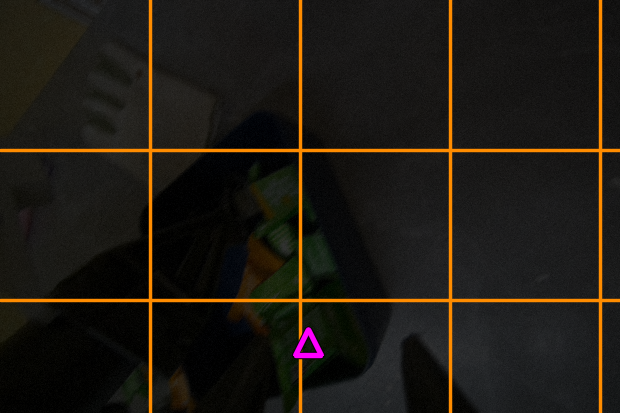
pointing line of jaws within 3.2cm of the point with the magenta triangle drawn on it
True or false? false
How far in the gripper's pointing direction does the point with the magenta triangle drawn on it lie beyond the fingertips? around 5.5cm
